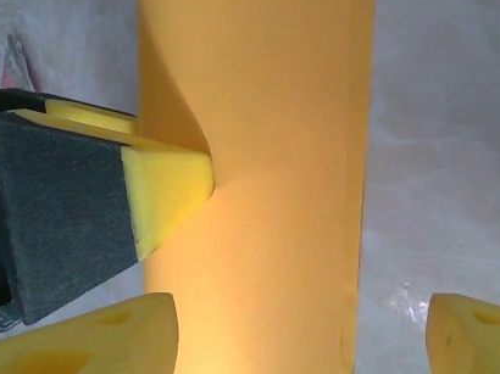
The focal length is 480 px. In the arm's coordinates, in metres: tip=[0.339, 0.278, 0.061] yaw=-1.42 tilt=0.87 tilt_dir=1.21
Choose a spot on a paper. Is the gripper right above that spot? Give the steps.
Paper: at (257, 82)
Spot straight below the gripper: (436, 260)
Error right in the picture ≈ -0.062 m
Error up in the picture ≈ 0.049 m
Picture right, in the arm's axes = (cos(yaw), sin(yaw)) = (cos(-1.42), sin(-1.42)) = (0.150, -0.989)
Picture up, in the arm's axes = (-sin(yaw), cos(yaw)) = (0.989, 0.150)
Move = error right × picture right + error up × picture up = -0.062 × (0.150, -0.989) + 0.049 × (0.989, 0.150) = (0.039, 0.069) m
Goal = tip + move = (0.339, 0.278) + (0.039, 0.069) = (0.378, 0.347) m
Length of the move = √(0.039² + 0.069²) = 0.079 m
Lined up (within 0.02 m)? 0.079 ≥ 0.02, so no
